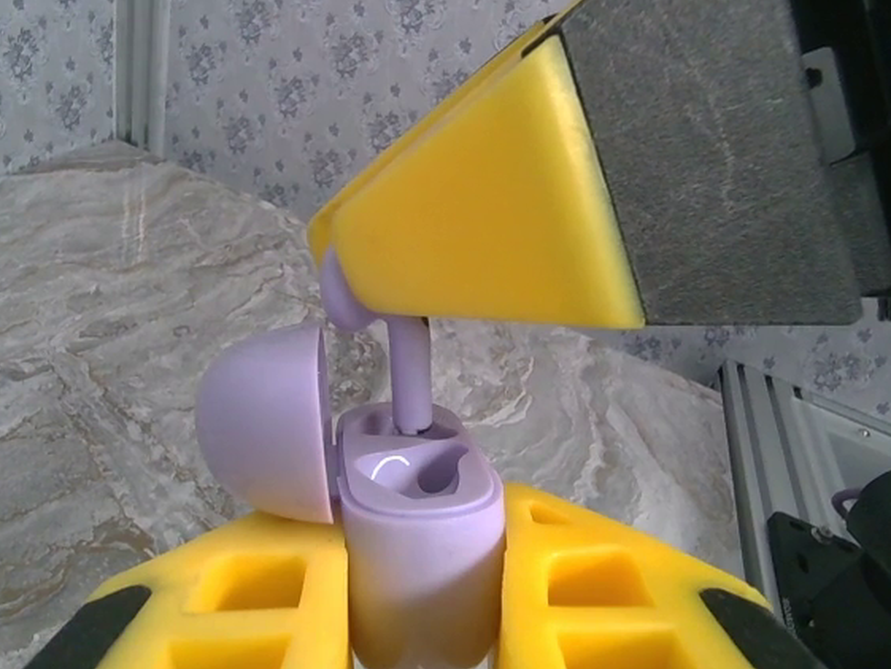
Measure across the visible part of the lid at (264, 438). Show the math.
Physical span ~ 2.1 cm
Opposite edges: (257, 336), (269, 512)
Span in pixels = sqrt((269 - 257)**2 + (512 - 336)**2) = 176 px
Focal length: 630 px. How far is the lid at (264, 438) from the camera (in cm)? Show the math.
Distance from the camera = focal length * physical span / span in pixels = 630 * 2.1 / 176 = 7.5 cm
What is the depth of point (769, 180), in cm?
5.5
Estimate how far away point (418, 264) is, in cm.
6.8
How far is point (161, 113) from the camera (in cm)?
76.6
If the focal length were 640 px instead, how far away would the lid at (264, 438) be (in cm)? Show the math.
Distance from the camera = focal length * physical span / span in pixels = 640 * 2.1 / 176 = 7.6 cm
